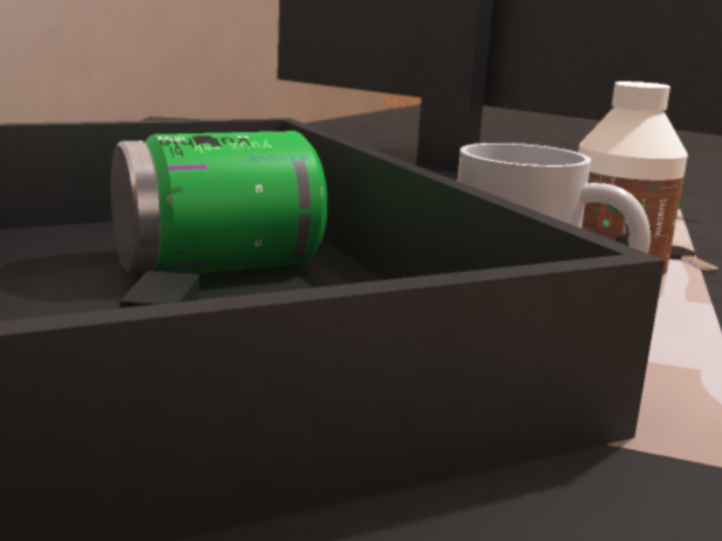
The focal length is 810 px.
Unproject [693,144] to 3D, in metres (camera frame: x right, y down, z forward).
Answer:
(0.450, -0.171, 1.126)

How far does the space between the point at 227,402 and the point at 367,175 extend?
27.8 centimetres

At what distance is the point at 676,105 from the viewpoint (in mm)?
679

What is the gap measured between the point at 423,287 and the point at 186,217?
0.680 feet

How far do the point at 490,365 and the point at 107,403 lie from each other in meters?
0.132

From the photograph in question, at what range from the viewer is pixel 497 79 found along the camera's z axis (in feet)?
2.537

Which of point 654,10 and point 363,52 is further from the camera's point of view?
point 363,52

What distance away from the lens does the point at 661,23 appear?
2.205 ft

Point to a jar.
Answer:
(216, 201)

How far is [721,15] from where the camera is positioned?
64.4cm

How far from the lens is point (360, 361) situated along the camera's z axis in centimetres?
26.5

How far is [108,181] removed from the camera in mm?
575

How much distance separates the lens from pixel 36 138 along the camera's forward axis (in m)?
0.543

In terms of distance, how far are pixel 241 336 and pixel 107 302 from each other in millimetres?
215

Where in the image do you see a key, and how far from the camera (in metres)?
(691, 258), 0.577 metres

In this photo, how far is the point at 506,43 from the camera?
759 millimetres

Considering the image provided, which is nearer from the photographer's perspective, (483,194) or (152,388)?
(152,388)

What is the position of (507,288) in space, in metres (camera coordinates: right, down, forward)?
(0.050, 0.006, 0.283)

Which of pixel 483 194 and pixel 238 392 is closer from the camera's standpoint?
pixel 238 392
